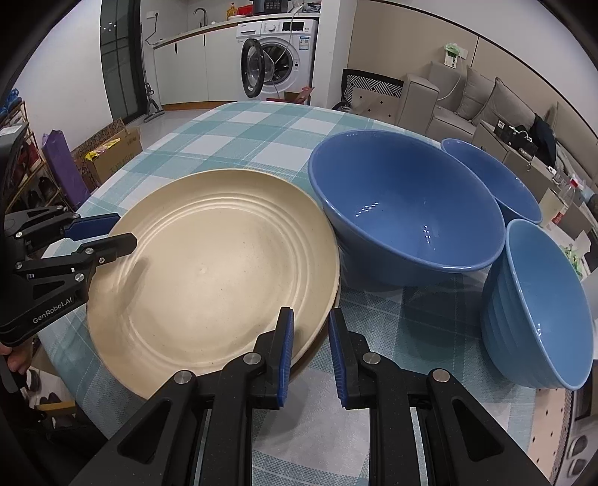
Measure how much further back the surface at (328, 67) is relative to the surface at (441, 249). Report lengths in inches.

38.8

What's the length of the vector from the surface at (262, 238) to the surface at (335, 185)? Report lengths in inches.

3.0

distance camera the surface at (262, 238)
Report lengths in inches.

7.1

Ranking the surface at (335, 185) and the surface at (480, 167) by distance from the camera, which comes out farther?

surface at (480, 167)

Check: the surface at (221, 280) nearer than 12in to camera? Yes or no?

yes

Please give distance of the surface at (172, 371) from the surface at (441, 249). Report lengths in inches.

9.5

